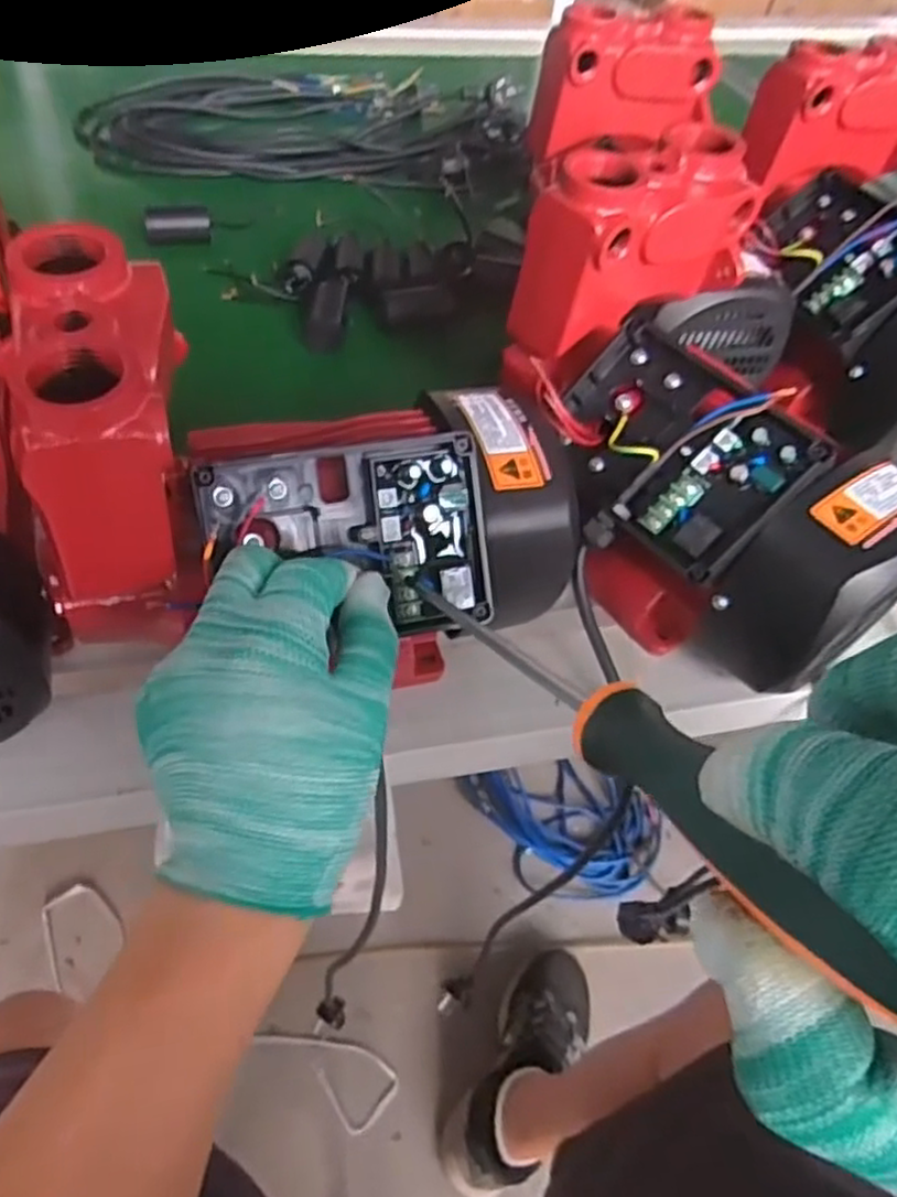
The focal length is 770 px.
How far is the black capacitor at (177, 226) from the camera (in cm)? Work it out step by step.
Edge pixels: (143, 226), (212, 225)
True size ≈ 6.1 cm
Apparent size = √((212 − 143)² + (226 − 225)²) = 69 px
Depth = focal length × true size / apparent size = 770 × 6.1 / 69 = 68.1 cm
